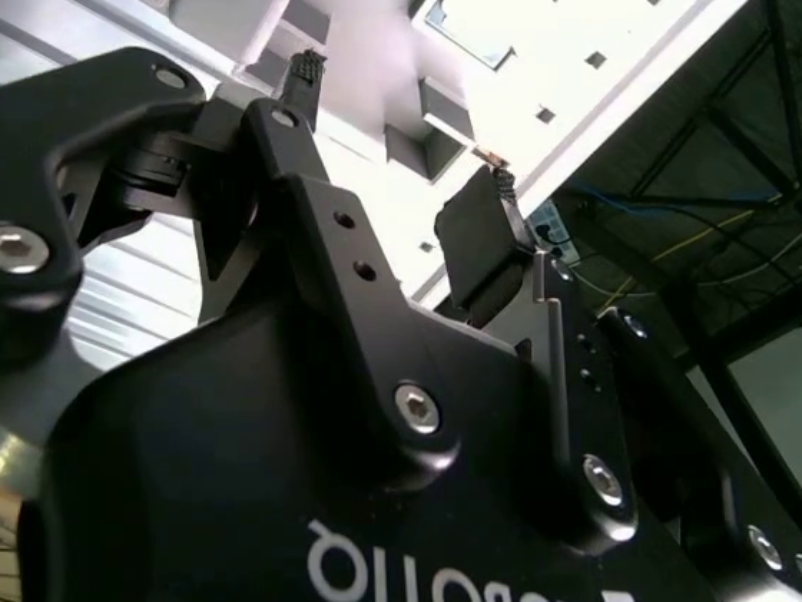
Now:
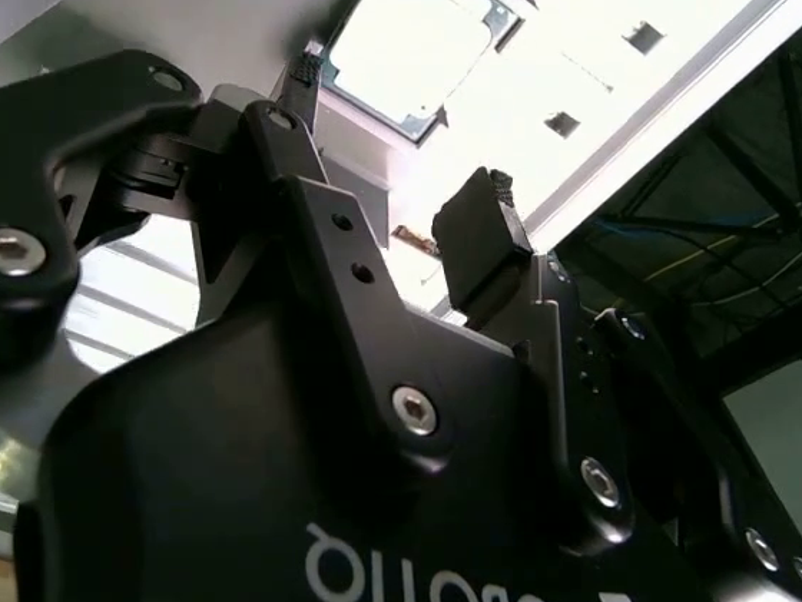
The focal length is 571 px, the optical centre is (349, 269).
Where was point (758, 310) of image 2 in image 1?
[762, 289]
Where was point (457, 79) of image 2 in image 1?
[526, 22]
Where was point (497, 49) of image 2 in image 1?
[554, 0]
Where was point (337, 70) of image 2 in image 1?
[444, 16]
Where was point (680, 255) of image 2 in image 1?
[688, 235]
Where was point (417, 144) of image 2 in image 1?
[495, 70]
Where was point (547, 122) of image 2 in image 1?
[585, 58]
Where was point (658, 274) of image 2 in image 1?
[666, 254]
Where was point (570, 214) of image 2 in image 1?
[600, 130]
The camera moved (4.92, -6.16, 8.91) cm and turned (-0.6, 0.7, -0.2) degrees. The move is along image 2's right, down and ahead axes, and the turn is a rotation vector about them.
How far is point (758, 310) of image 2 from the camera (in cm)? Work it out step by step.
Match in image 1: (762, 289)
Lens distortion: small
Without the rotation = (762, 289) rotated by (0.6, -0.7, 0.2) degrees = (751, 284)
Shift in y = 284 - 310 = -26 px
Pixels from centre = 284 - 269 = 15 px
Depth = (focal length * move down - pixels from centre * move ahead) / shift = (571 * (-6.16) - 15 * 8.91) / (-26) = (-3517.36 - 133.65) / (-26) = -3651.01 / (-26) = 140.4 cm
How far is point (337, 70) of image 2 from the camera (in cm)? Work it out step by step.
Match in image 1: (444, 16)
Lens distortion: small
Without the rotation = (444, 16) rotated by (0.6, -0.7, 0.2) degrees = (438, 10)
Shift in x = 438 - 337 = 101 px
Pixels from centre = 438 - 349 = 89 px
Depth = (focal length * move right - pixels from centre * move ahead) / shift = (571 * 4.92 - 89 * 8.91) / 101 = (2809.32 - 792.99) / 101 = 2016.33 / 101 = 20.0 cm
